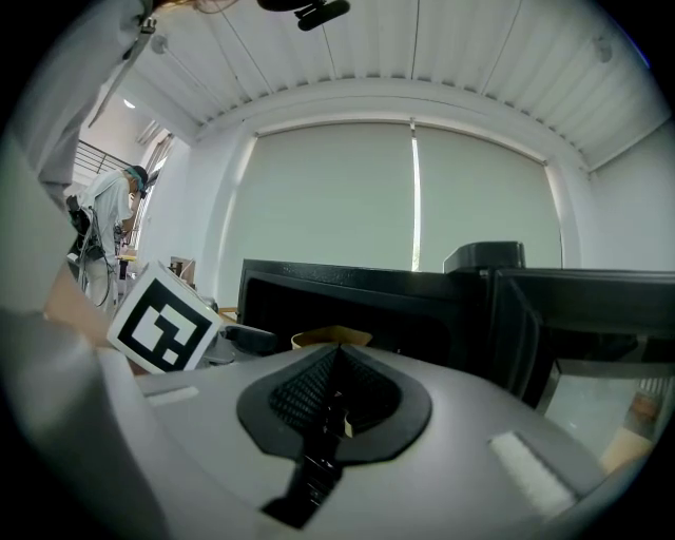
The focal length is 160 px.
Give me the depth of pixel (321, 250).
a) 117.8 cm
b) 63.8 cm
a
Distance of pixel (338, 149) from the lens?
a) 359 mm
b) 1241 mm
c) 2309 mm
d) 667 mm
b
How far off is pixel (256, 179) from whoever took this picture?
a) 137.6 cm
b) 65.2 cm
a
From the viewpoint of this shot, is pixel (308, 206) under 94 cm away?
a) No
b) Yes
a
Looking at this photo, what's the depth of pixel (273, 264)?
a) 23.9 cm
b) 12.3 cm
a
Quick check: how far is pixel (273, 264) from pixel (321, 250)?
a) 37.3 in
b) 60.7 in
a
